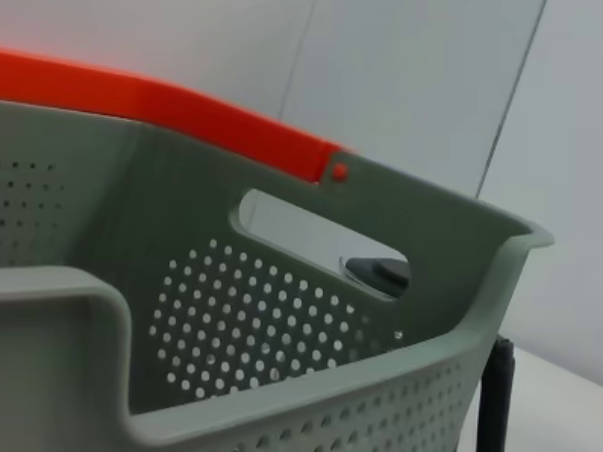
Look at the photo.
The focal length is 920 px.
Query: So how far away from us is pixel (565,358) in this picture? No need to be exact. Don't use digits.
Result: Thirty-seven inches.
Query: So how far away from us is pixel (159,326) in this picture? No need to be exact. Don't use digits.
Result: Twenty inches.
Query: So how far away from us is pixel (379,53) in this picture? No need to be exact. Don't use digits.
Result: Twenty-eight inches.
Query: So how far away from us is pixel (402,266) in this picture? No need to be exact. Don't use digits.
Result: Twenty-three inches.
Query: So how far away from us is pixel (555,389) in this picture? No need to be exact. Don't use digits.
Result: Thirty-three inches.
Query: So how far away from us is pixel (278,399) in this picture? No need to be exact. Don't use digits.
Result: Nine inches.
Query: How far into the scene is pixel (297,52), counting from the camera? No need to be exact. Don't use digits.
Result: Twenty-five inches.
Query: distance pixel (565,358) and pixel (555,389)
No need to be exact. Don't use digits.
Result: Four inches.
